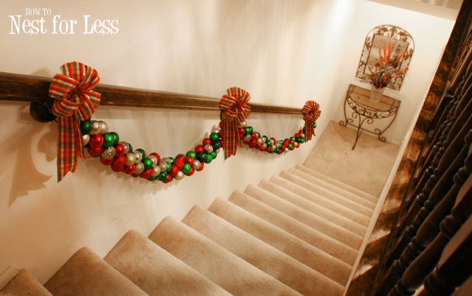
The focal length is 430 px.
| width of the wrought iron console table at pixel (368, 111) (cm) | 72 |
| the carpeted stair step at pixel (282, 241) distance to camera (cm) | 262 |
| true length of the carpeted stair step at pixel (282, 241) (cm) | 95 |
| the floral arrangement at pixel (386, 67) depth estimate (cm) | 479 |
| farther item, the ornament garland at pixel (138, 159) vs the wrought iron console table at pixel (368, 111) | wrought iron console table |
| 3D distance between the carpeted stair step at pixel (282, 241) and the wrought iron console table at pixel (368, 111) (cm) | 278 |
